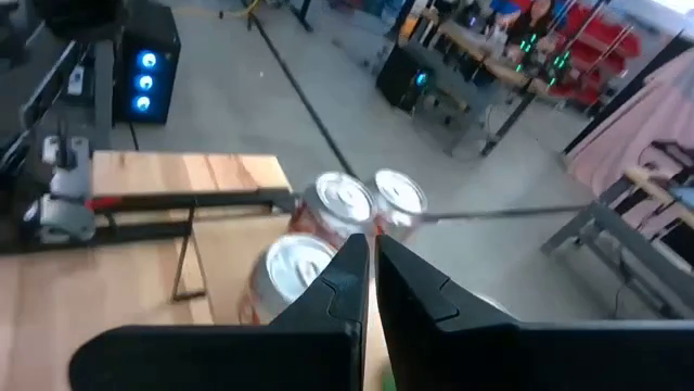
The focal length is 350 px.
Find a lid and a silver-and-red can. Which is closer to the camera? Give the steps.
Lid: pixel (343, 191), depth ≈ 29.3 cm
Silver-and-red can: pixel (396, 190), depth ≈ 32.9 cm
Compare the depths: 29.3 < 32.9
Closer: lid
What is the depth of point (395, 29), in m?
5.021
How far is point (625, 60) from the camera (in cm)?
407.8
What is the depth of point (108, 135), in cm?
142.8
